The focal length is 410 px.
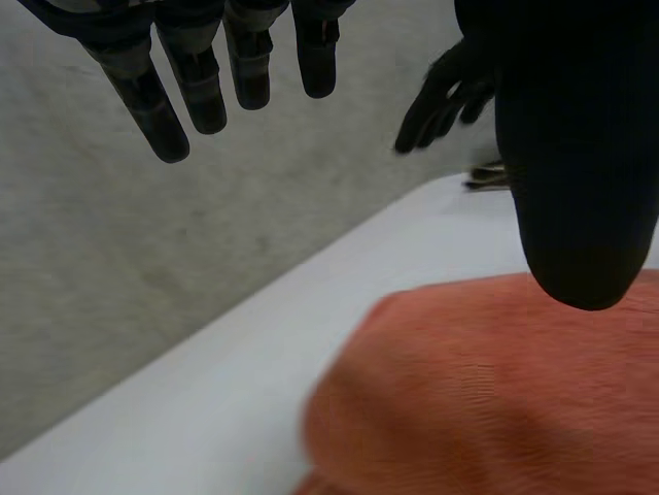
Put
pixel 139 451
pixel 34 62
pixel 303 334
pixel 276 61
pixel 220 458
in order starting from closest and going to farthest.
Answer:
pixel 220 458 → pixel 139 451 → pixel 303 334 → pixel 34 62 → pixel 276 61

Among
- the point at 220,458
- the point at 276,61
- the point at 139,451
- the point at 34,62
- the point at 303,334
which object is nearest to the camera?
the point at 220,458

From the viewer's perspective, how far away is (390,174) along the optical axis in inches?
35.15

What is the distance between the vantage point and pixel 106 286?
1.931 feet

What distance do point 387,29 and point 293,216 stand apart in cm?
48.9

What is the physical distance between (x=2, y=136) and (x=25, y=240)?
138 millimetres

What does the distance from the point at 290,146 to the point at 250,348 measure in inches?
16.19

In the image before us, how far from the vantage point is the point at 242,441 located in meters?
0.322

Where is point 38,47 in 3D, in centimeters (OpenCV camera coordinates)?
(-39.8, -27.7, 54.7)

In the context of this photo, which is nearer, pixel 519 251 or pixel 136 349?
pixel 519 251

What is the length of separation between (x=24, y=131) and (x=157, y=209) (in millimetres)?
193

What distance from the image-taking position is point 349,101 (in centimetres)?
83.5

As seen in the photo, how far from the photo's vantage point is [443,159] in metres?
0.985

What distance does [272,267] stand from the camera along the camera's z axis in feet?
2.411

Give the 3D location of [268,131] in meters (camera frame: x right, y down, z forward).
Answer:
(-0.113, -0.217, 0.733)

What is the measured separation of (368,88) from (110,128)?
0.514 m

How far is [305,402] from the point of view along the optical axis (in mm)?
331

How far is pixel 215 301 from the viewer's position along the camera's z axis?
677 mm

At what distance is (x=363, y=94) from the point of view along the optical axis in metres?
0.856

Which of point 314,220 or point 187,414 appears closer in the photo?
point 187,414

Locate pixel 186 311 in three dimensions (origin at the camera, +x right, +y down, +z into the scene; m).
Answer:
(-0.232, 0.098, 0.651)

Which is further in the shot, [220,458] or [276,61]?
[276,61]

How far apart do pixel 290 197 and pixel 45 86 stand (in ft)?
1.309
